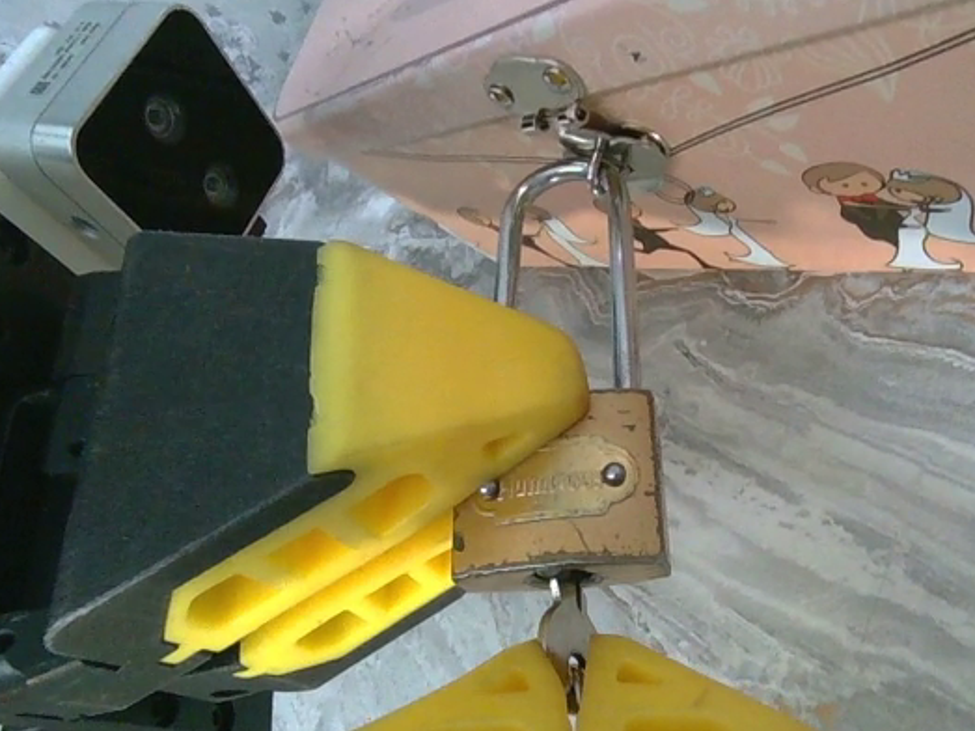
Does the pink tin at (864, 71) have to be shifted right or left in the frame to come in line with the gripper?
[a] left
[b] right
a
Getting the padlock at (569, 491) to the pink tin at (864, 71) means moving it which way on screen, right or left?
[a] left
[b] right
b
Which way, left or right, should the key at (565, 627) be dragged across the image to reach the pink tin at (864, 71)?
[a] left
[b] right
b
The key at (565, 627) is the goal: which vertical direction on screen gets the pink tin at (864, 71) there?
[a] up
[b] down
b
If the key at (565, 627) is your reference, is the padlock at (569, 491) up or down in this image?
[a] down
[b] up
b
